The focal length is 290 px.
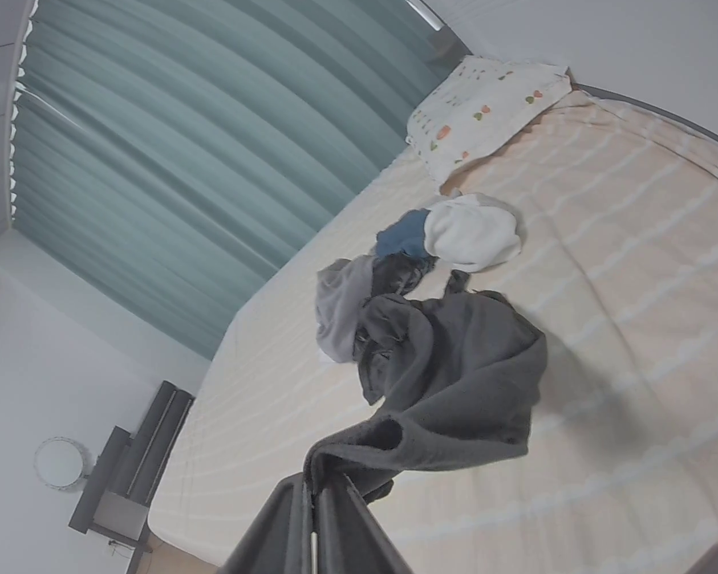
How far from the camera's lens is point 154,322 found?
8.379ft

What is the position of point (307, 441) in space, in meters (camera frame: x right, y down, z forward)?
(-0.098, 0.310, 0.538)

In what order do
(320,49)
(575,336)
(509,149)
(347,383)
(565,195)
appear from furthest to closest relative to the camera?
(320,49) > (509,149) > (347,383) > (565,195) > (575,336)

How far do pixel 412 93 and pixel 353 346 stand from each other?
56.00 inches

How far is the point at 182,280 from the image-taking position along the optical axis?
219.2 cm

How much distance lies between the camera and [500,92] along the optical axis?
62.4cm

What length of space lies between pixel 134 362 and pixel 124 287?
0.757m

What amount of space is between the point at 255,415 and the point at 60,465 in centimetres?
266.1

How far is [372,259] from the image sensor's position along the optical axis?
0.613 m

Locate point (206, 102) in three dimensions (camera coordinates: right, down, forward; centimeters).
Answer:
(-79.2, -105.0, 136.7)

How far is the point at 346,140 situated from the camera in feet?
5.018

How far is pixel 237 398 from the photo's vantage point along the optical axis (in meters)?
0.960

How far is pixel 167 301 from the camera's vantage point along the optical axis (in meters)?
2.364

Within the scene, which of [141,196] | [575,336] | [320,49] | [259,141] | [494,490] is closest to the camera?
[494,490]

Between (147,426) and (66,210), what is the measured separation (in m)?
2.095

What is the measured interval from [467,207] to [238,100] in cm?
148.4

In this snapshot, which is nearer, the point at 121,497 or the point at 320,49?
the point at 320,49

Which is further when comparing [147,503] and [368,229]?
[147,503]

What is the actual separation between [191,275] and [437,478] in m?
2.366

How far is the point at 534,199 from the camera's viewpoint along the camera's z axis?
0.494m

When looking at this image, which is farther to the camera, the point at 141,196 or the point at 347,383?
the point at 141,196

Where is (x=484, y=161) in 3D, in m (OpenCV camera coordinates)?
(0.307, -0.301, 0.681)

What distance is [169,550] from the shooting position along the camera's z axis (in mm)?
1517
